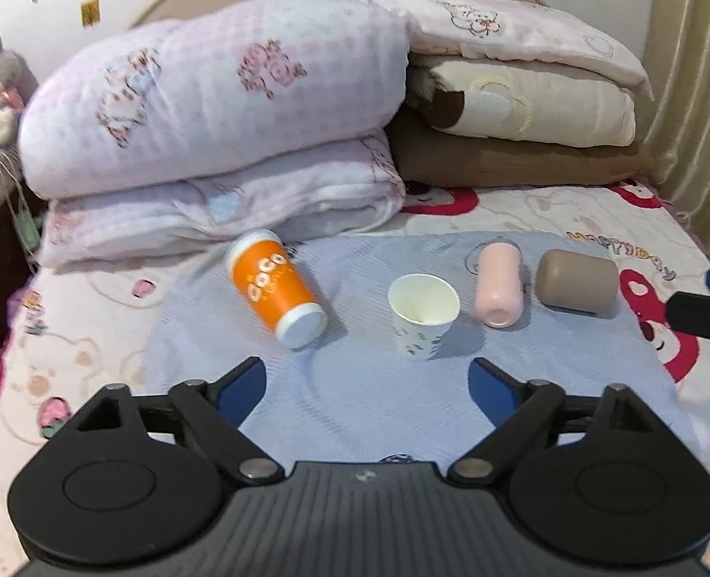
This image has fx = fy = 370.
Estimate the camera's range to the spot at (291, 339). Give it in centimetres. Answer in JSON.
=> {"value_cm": 39.3}
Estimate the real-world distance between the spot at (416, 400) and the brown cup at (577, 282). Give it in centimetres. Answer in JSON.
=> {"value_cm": 25.0}
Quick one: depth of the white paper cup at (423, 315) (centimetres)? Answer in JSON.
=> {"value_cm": 37.6}
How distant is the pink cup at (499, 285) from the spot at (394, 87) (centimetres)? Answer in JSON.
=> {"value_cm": 29.5}
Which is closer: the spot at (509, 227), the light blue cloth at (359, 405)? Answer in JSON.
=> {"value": "light blue cloth at (359, 405)"}
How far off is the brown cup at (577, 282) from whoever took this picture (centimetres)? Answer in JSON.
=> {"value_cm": 40.0}
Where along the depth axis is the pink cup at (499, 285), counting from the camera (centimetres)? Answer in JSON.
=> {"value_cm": 40.4}
